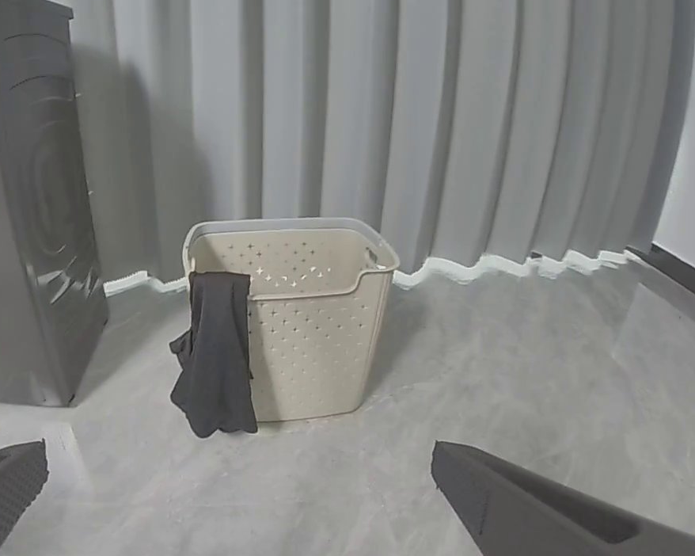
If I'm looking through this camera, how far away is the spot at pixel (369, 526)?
About 25.8 inches.

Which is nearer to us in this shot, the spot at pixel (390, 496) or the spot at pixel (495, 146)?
The spot at pixel (390, 496).

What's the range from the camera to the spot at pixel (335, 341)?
About 29.9 inches.

